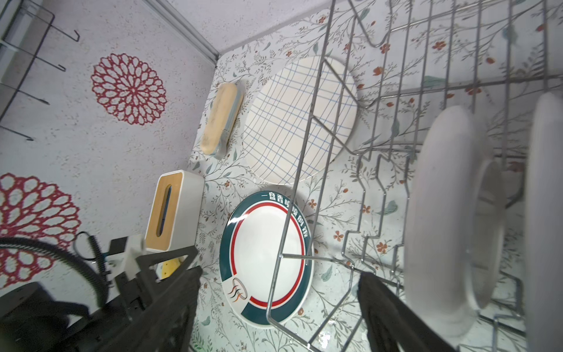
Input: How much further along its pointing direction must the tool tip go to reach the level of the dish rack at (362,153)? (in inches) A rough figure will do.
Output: 8
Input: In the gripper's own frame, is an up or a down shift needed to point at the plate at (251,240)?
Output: down
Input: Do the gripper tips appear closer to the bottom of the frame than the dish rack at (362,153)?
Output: yes
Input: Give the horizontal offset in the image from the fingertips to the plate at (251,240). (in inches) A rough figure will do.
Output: 2 left
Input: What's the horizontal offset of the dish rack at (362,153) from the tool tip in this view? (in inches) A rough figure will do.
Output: 5 right
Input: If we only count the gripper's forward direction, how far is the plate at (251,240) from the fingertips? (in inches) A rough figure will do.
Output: 9
